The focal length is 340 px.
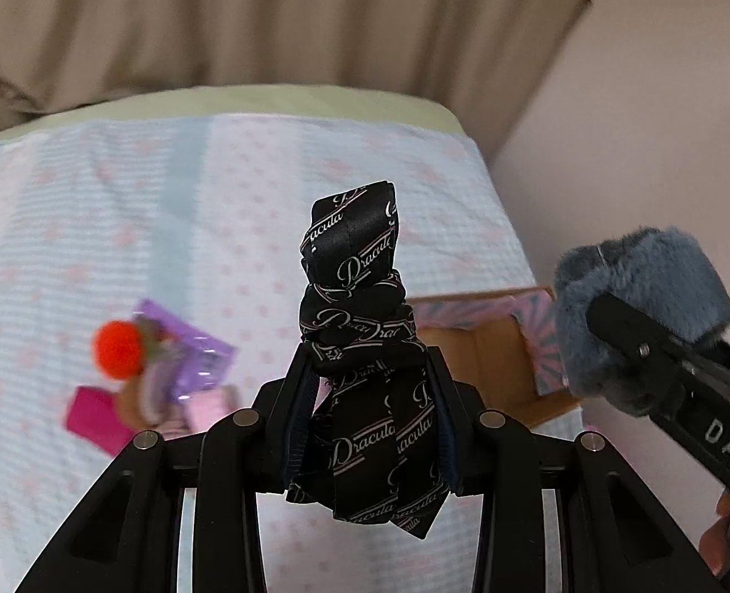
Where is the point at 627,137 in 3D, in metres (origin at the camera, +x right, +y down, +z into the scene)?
(0.525, -0.305, 0.480)

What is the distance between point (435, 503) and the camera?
9.1 cm

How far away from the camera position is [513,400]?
440 mm

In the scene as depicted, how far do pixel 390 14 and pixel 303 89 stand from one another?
0.258 metres

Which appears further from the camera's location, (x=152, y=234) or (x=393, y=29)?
(x=393, y=29)

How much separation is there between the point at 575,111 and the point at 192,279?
0.833 metres

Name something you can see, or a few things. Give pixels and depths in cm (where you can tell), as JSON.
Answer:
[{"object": "purple packet", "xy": [191, 356], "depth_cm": 38.8}, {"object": "knotted black tie", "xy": [356, 317]}, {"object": "orange pompom", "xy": [116, 347], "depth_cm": 33.6}, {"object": "open cardboard box", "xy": [487, 356], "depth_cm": 46.3}]

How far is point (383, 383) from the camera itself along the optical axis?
0.324ft

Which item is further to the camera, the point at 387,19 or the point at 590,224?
the point at 590,224

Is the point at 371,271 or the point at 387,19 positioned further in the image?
the point at 387,19

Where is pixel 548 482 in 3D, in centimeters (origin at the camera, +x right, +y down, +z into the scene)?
(4.3, 4.5, 6.4)

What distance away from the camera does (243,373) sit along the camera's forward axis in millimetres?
397

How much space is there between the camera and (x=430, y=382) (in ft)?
0.322

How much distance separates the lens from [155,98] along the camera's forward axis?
0.559 meters

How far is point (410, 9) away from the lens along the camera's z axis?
489 millimetres

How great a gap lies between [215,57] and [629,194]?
88.3 cm

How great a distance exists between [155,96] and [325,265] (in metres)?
0.779

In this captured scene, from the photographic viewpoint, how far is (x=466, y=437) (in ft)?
0.248
